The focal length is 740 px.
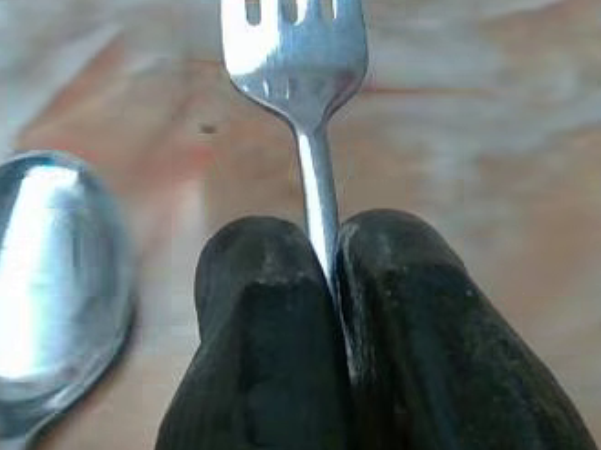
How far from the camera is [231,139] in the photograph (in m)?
0.19

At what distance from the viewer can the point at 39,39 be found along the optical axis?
8.45 inches

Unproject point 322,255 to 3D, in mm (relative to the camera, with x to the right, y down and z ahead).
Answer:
(3, 4, 108)

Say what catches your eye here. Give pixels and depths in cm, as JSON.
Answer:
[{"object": "fork", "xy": [289, 32], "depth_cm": 13.7}]

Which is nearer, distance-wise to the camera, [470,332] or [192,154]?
[470,332]

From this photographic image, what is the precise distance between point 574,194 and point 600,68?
0.05 m

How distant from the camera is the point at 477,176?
19.1cm

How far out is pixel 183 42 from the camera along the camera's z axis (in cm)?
21.7

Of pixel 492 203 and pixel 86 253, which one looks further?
pixel 492 203

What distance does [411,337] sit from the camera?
6.8 centimetres

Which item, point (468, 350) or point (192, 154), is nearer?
point (468, 350)

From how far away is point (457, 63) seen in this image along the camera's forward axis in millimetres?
220

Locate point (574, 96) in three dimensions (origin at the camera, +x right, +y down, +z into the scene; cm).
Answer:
(7.6, -3.6, 21.4)

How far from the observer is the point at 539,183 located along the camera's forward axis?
191mm

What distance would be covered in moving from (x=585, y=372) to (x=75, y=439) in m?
0.10

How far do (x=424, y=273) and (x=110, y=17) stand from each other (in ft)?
0.58

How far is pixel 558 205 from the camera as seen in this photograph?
0.612 feet

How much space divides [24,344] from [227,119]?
0.289 ft
